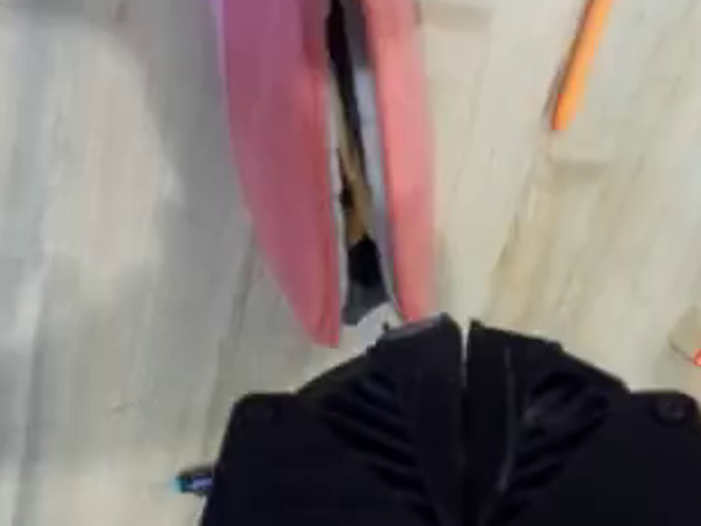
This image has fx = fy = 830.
[INFO] the spot at [449, 99] depth estimate (centimetres): 42.4
[INFO] the spot at [665, 112] depth estimate (centimetres): 44.6
[INFO] the spot at [442, 67] depth estimate (centimetres): 41.7
[INFO] the spot at [183, 456] depth estimate (centimetres): 47.7
[INFO] the spot at [665, 231] depth estimate (centimetres): 47.4
[INFO] the spot at [574, 108] depth estimate (centimetres): 42.9
[INFO] the spot at [281, 381] camera range (centimetres): 46.9
[INFO] the spot at [449, 99] to the spot at [442, 67] straight line (centimetres): 1.6
